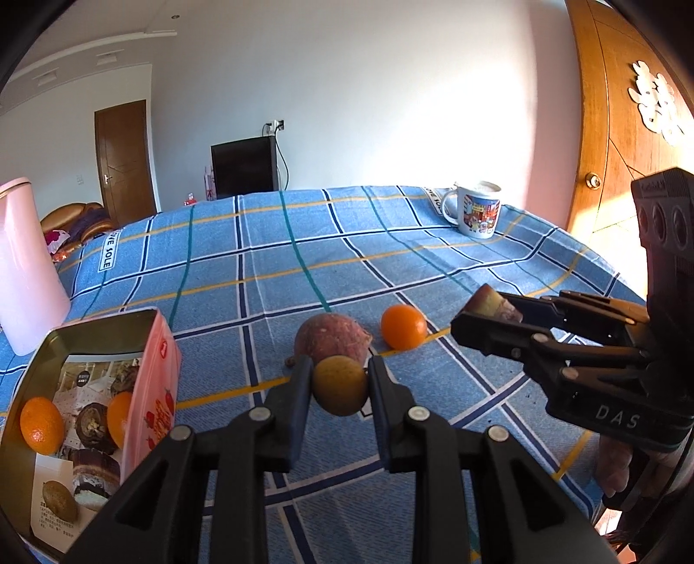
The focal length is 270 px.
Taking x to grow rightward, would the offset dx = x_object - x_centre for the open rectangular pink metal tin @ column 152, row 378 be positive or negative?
negative
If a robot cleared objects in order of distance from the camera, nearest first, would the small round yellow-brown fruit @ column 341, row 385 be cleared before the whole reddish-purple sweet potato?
yes
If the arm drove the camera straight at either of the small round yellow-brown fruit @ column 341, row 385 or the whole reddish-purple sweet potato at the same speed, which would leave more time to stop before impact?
the whole reddish-purple sweet potato
